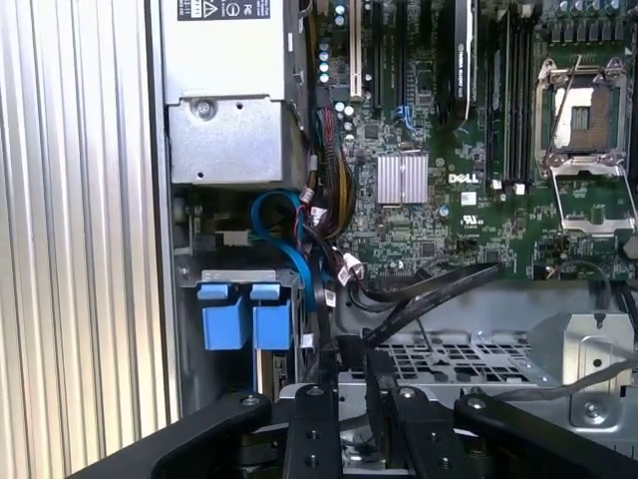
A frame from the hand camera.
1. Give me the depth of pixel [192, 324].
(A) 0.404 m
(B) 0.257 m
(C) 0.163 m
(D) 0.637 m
B
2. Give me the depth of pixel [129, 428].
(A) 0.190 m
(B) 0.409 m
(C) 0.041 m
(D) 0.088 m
B
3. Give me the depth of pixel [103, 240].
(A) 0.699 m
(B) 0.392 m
B
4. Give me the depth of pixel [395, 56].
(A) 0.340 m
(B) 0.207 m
A
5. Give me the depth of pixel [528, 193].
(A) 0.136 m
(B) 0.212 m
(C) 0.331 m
C
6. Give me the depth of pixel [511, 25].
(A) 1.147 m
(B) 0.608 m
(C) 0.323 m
C
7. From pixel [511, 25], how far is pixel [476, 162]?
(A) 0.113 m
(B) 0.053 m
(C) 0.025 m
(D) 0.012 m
A
